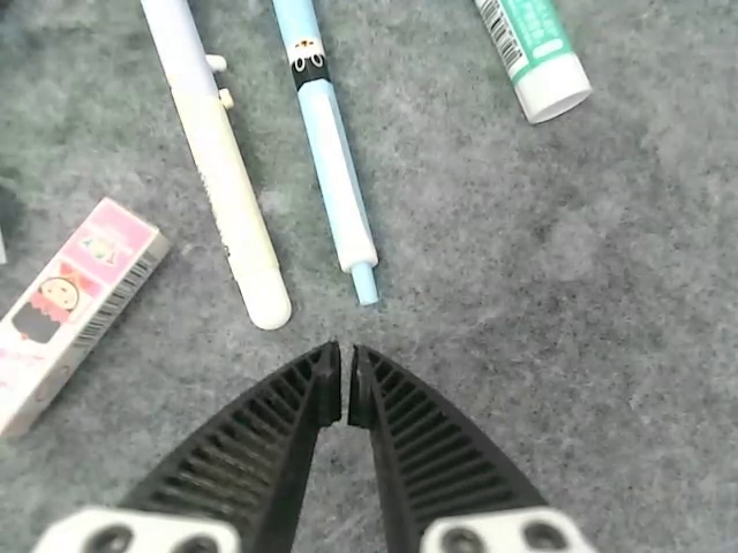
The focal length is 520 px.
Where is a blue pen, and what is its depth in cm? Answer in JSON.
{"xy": [328, 149], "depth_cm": 14.4}
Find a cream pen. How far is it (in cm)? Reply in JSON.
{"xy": [219, 173], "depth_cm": 13.8}
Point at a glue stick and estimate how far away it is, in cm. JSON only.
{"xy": [532, 46], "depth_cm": 15.2}
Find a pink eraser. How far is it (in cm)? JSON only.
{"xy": [70, 305], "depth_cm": 12.0}
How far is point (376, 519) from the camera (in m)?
0.139
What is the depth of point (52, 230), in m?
0.138
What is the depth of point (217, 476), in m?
0.087
